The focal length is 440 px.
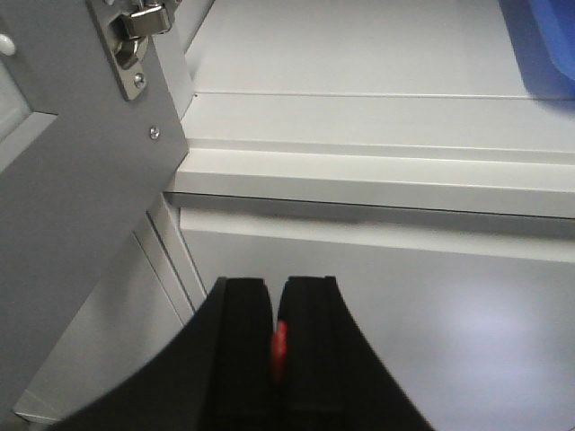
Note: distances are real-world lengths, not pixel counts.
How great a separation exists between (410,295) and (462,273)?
49 millimetres

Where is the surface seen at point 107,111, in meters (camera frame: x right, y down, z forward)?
(-0.088, -0.044, 0.231)

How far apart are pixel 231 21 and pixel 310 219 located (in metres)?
0.23

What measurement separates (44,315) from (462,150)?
25.4 centimetres

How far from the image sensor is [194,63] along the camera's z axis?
39.5cm

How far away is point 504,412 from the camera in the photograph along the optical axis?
49.1 centimetres

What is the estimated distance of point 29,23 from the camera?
18.0cm

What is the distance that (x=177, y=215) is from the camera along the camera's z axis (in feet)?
1.17

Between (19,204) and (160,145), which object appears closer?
(19,204)

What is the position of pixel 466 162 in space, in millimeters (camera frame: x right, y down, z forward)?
(122, -22, 286)

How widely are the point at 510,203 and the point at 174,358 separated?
0.26 metres

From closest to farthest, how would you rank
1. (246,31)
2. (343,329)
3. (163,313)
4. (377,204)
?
(343,329) → (377,204) → (246,31) → (163,313)

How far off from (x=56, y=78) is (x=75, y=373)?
59.5 centimetres

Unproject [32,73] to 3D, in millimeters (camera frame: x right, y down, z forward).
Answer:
(-101, -52, 186)

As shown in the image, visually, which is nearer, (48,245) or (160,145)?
(48,245)

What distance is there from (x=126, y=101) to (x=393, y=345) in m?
0.33

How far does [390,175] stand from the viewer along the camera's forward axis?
0.29 metres

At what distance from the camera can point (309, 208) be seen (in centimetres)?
31.5

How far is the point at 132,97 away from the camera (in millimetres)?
246

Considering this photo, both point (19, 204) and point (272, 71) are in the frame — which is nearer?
point (19, 204)

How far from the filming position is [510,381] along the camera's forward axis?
17.30 inches

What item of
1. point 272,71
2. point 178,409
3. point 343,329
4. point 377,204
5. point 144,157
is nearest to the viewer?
point 178,409

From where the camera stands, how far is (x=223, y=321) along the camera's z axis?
0.304 ft
